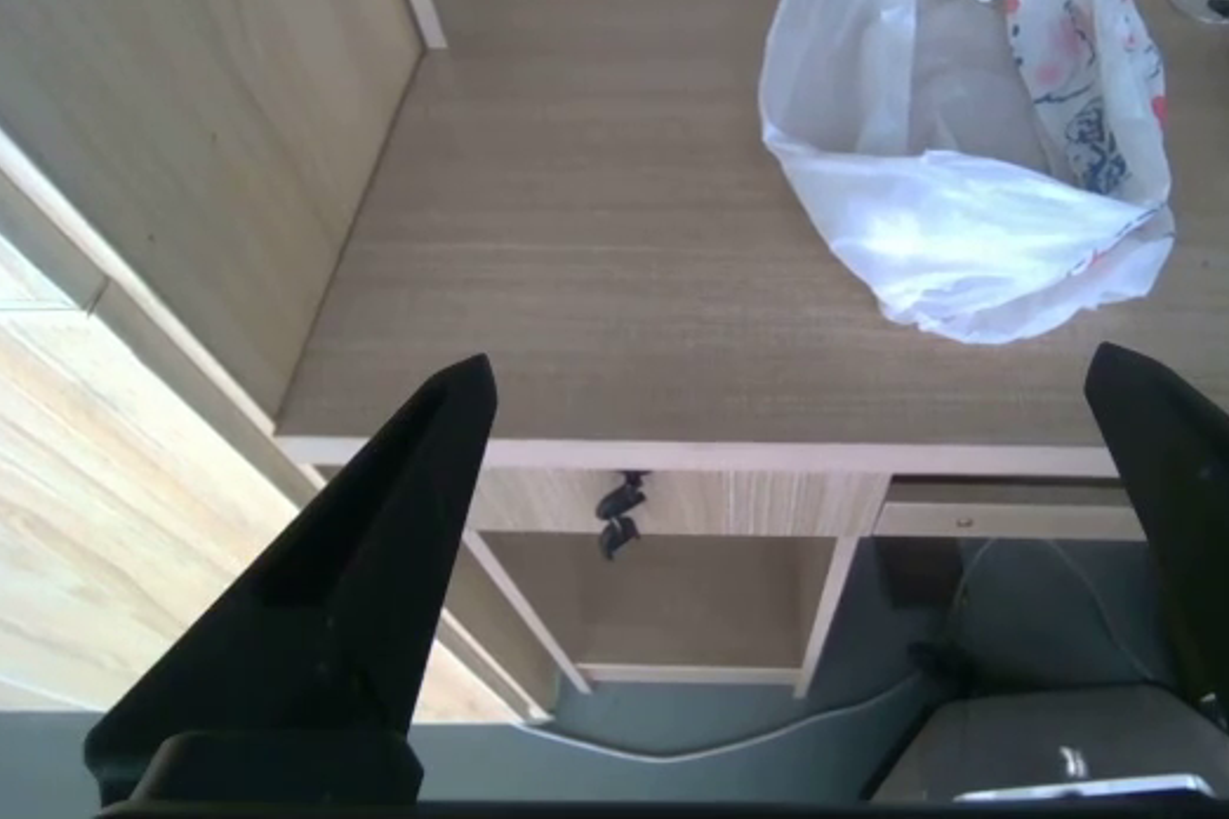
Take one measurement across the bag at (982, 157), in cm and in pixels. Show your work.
Real size: about 20.3 cm
Endpoints: (778, 157), (1164, 157)
Apparent size = 1164 - 778 = 386 px
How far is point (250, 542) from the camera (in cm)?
48.0
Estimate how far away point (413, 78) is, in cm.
55.5
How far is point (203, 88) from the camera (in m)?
0.346
